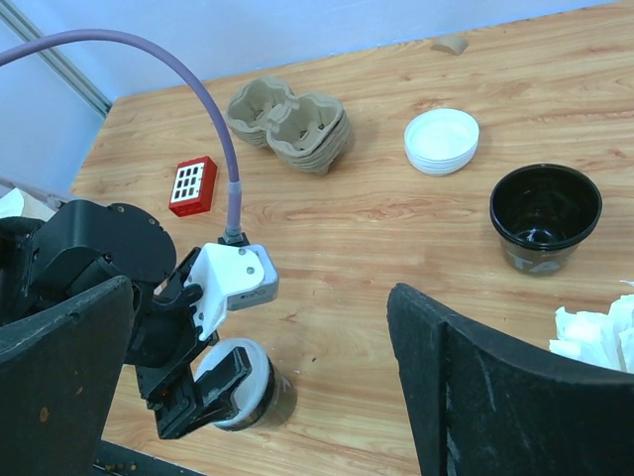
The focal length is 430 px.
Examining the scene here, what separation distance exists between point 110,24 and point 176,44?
5.42 inches

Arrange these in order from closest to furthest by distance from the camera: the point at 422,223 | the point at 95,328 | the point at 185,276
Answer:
1. the point at 95,328
2. the point at 185,276
3. the point at 422,223

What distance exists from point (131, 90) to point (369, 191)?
69.4 centimetres

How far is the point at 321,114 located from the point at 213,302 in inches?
15.93

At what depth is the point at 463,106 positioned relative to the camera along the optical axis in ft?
2.07

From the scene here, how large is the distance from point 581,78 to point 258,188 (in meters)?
0.47

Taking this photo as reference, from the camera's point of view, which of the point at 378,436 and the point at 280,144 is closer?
the point at 378,436

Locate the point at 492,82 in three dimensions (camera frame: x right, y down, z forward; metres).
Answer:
(0.251, -0.223, 0.634)

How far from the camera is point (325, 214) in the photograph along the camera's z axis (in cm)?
62.0

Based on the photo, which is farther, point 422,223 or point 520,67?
point 520,67

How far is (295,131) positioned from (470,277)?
32.5cm

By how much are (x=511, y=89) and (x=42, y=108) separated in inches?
36.43

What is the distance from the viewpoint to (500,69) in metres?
0.64

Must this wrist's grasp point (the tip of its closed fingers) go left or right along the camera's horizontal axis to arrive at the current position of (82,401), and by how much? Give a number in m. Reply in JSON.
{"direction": "left", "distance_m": 0.041}

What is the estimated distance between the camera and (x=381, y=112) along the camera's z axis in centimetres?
67.9

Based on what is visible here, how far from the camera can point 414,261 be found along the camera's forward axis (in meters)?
0.54

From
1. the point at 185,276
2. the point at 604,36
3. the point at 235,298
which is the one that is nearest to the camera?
the point at 235,298

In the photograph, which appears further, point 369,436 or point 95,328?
point 369,436

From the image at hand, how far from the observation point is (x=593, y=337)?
0.25 m

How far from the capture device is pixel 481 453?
83mm

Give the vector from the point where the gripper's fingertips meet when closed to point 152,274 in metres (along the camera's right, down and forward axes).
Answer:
(-0.076, 0.004, 0.091)

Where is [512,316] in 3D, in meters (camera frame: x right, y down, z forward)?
(0.208, 0.084, 0.476)

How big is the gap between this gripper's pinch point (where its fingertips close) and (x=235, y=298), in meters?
0.16

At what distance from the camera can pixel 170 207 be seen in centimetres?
69.5

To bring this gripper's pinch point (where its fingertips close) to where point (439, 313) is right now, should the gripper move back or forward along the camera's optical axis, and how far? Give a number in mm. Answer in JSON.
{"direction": "back", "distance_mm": 39}

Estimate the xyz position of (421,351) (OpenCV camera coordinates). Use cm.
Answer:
(2.7, 3.0, 11.5)

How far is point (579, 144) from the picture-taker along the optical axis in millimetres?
546
